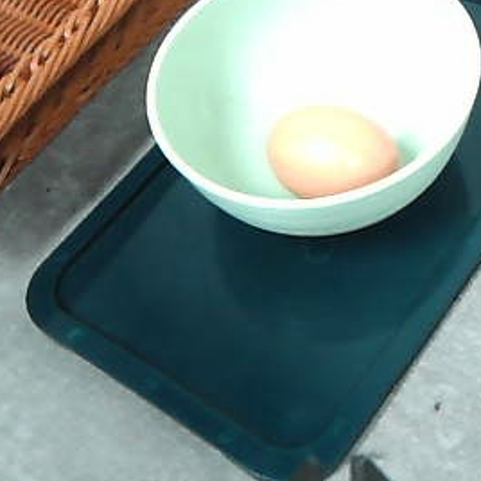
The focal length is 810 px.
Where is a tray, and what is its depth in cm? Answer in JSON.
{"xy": [270, 338], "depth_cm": 33.4}
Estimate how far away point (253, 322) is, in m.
0.339
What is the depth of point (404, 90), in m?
0.359
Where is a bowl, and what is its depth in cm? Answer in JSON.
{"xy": [361, 33], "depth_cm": 36.4}
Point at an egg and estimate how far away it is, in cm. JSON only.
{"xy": [325, 149], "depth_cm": 32.9}
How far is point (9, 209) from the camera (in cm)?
38.9
